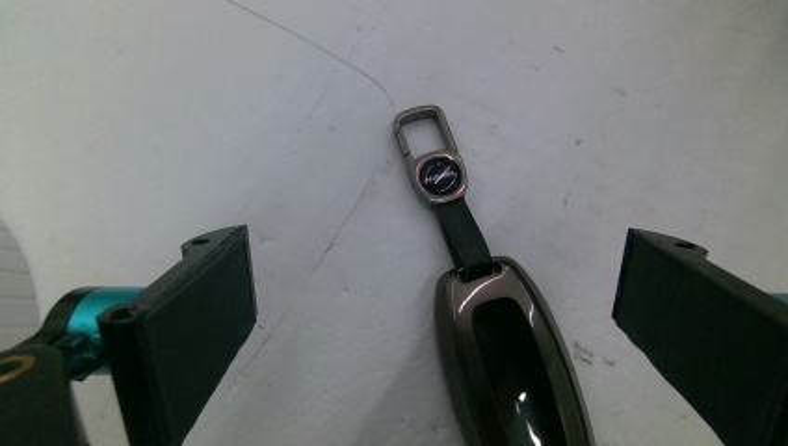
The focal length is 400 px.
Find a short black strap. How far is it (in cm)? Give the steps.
Location: (467, 244)
Edge pixels: (449, 245), (480, 233)
Apparent size = sqrt((480 - 449)^2 + (245 - 233)^2) = 33 px
Real size: about 1.2 cm
Distance = focal length * real size / apparent size = 400 * 1.2 / 33 = 14.5 cm
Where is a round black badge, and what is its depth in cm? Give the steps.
Location: (439, 171)
Edge pixels: (419, 176), (461, 176)
Apparent size = 461 - 419 = 42 px
Real size: about 1.6 cm
Distance = focal length * real size / apparent size = 400 * 1.6 / 42 = 15.2 cm
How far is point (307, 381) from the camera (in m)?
0.140
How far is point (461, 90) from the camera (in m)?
0.170
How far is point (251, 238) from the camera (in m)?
0.153
